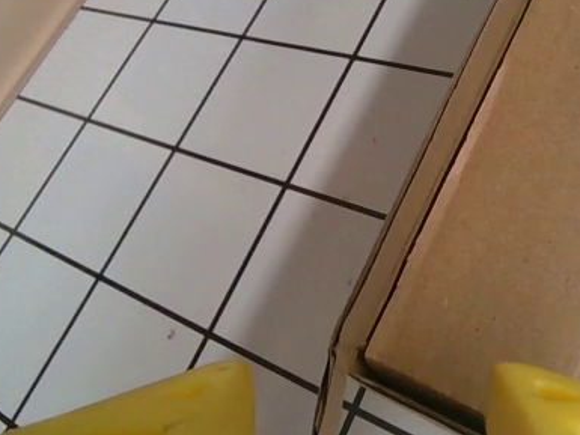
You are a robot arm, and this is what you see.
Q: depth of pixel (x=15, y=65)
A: roughly 22.1 in
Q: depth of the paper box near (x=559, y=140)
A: roughly 5.6 in
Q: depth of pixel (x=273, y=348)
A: roughly 13.2 in
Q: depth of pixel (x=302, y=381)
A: roughly 12.6 in
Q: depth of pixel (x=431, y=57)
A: roughly 14.4 in
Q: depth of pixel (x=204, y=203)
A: roughly 15.7 in
